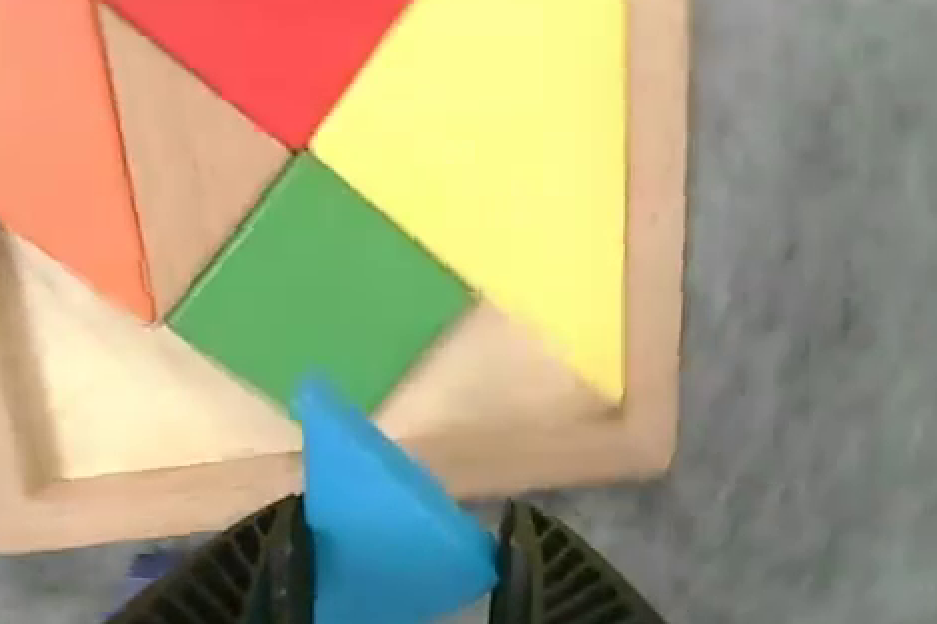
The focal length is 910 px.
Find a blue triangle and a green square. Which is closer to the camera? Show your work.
Blue triangle: pixel (403, 557), depth: about 12.3 cm
Green square: pixel (317, 289), depth: about 15.0 cm
Depths: 12.3 < 15.0
Closer to the camera: blue triangle
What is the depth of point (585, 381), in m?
0.163
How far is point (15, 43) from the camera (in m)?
0.133
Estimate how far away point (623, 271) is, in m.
0.156
